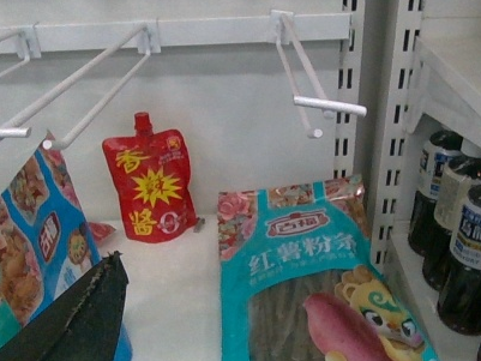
**Question:** Ignore everything else; how wide is the red pouch, in cm? Roughly is fine. Tell me briefly.
**Answer:** 9 centimetres wide.

**Question:** In terms of depth, which comes first from the camera: the red pouch or the teal snack bag at (329, 360)? Tell me briefly.
**Answer:** the teal snack bag

